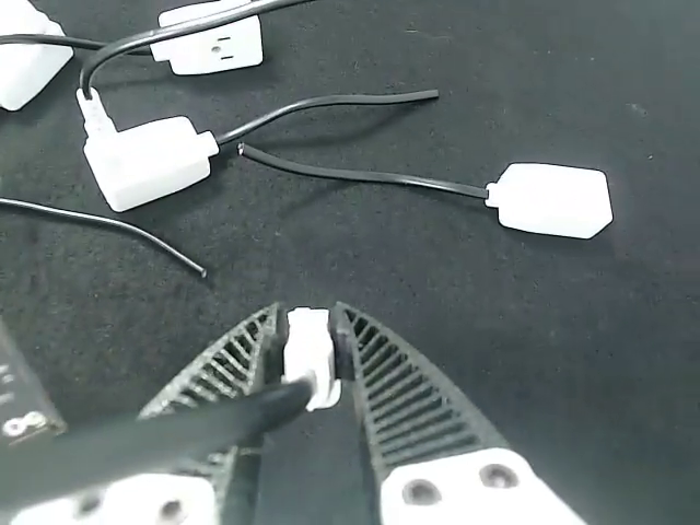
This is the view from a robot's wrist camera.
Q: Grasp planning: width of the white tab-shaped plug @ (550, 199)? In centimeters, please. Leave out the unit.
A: 3.2
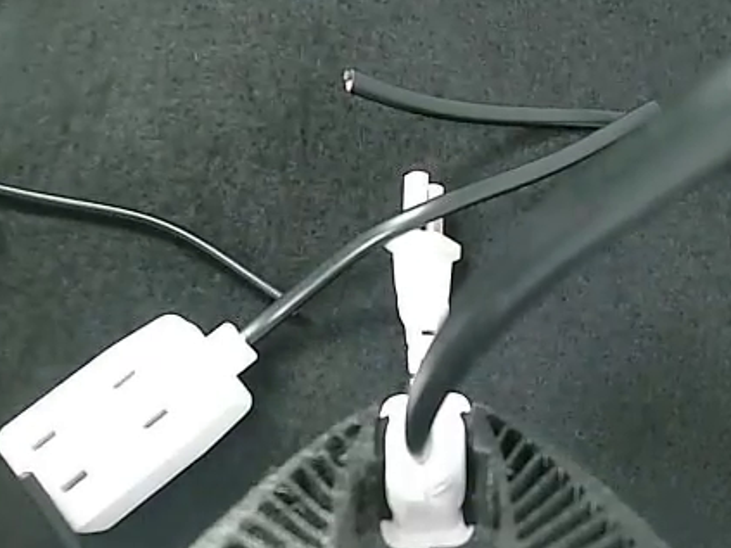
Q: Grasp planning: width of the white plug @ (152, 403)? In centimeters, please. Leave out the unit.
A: 3.2
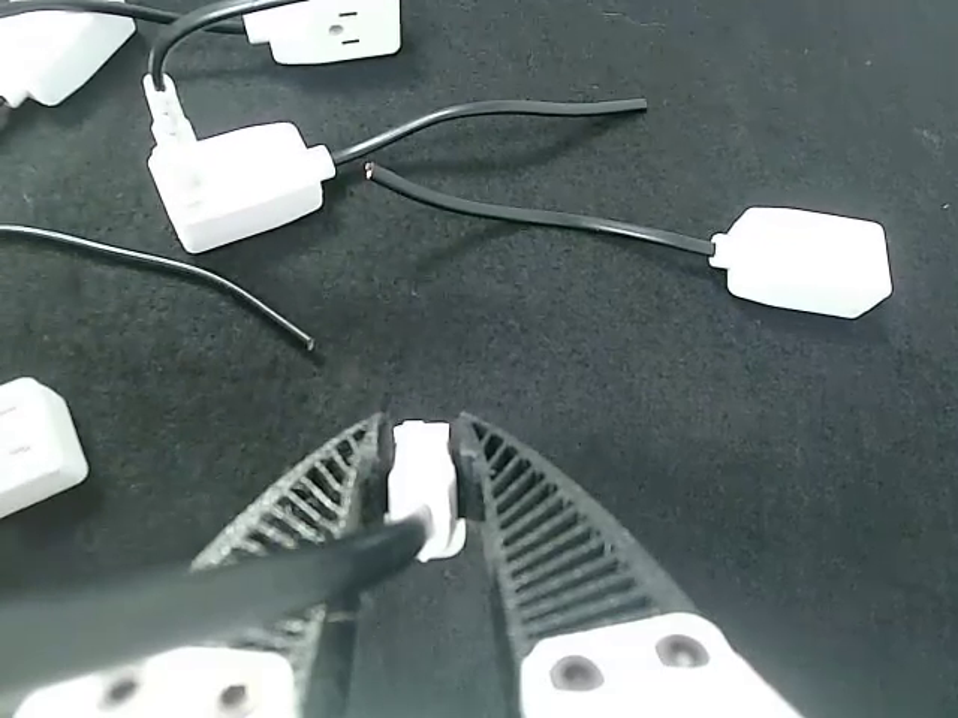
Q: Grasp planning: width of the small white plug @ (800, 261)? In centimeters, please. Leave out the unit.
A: 3.2
